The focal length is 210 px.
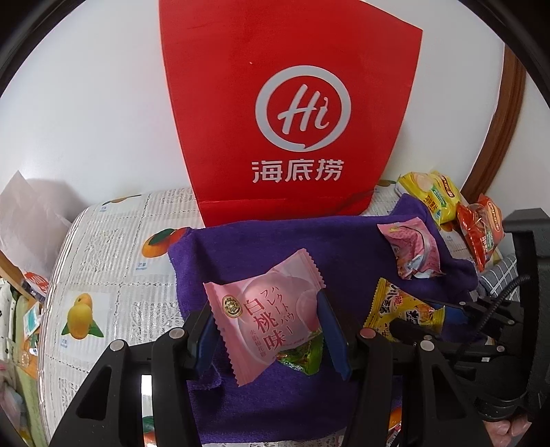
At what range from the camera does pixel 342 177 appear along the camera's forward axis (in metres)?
0.218

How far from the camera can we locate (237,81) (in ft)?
0.418

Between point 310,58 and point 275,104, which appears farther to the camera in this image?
point 275,104

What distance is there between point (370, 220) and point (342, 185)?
5.8cm

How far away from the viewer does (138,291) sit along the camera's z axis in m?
0.209

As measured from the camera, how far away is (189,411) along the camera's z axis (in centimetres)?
4.5

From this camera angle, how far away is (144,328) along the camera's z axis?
18.4cm

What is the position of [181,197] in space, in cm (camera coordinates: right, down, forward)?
(-14.3, -6.5, 31.0)

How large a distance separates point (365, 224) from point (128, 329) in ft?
0.999

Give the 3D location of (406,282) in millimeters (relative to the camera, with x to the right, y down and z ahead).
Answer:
(170, 54, 221)

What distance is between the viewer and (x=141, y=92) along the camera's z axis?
194 millimetres

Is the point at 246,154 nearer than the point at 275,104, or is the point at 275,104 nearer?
the point at 275,104

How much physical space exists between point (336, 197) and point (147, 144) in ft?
0.929

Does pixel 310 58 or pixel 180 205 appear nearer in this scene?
pixel 310 58

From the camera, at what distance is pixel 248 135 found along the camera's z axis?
0.168 metres

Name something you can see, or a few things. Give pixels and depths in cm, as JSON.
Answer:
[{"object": "fruit-print tablecloth", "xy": [103, 261], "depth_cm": 22.8}, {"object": "yellow snack", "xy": [402, 309], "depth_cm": 15.1}, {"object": "red paper bag", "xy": [292, 113], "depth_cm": 15.5}, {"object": "pink peach-flavour snack packet", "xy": [265, 309], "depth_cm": 10.2}, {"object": "purple towel", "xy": [343, 248], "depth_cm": 24.7}]

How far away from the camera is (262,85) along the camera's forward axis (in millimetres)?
132

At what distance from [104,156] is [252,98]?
0.931 ft
